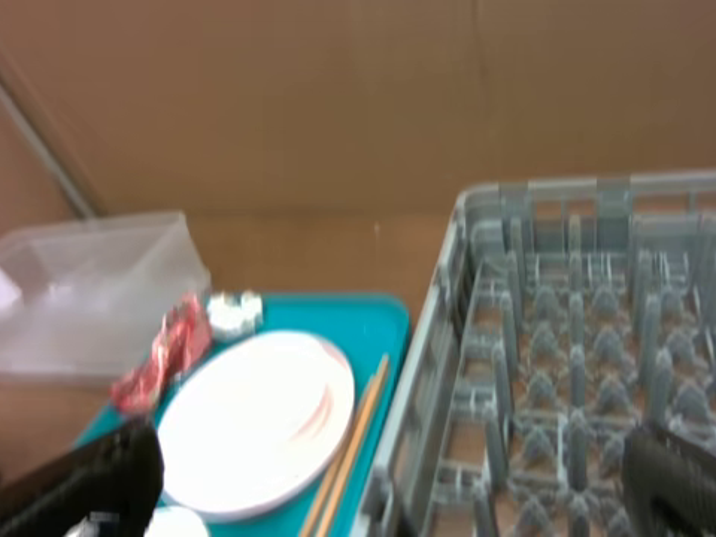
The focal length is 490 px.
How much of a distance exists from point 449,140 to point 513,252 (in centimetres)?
19.7

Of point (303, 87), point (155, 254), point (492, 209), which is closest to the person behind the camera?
point (492, 209)

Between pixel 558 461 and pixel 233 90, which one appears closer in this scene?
pixel 558 461

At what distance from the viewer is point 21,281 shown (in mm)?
744

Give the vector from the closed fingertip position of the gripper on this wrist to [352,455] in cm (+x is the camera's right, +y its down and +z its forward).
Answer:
(-1.0, 11.8, 30.1)

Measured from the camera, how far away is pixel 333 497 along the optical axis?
373 millimetres

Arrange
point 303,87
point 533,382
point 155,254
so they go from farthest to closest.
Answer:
1. point 303,87
2. point 155,254
3. point 533,382

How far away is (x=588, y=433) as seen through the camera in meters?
0.341

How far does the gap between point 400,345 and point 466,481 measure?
0.513 ft

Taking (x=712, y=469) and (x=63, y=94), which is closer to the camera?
(x=712, y=469)

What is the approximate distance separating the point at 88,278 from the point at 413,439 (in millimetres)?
630

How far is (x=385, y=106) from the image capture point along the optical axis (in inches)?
24.31

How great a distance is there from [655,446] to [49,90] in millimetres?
1018

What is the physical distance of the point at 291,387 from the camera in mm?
431

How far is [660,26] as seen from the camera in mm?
454

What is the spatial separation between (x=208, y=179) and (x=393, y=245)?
0.369m

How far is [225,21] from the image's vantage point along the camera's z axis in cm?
62.9

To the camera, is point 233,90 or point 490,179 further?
point 233,90

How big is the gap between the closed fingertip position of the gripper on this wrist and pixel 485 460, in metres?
0.288

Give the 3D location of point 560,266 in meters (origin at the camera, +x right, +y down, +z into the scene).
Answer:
(0.213, -0.002, 0.497)

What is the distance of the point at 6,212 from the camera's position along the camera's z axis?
96.5cm

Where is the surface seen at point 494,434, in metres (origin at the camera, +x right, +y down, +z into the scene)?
(0.086, 0.105, 0.301)

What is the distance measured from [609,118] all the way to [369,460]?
17.51 inches

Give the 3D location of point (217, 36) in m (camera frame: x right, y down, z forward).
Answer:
(-0.186, -0.307, 0.649)

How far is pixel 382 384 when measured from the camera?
0.451 m

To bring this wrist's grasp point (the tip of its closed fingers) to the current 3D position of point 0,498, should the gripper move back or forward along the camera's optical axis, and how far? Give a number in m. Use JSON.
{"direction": "back", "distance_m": 0.029}

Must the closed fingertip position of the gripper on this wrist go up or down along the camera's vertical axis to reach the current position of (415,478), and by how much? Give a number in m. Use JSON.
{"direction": "down", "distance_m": 0.101}
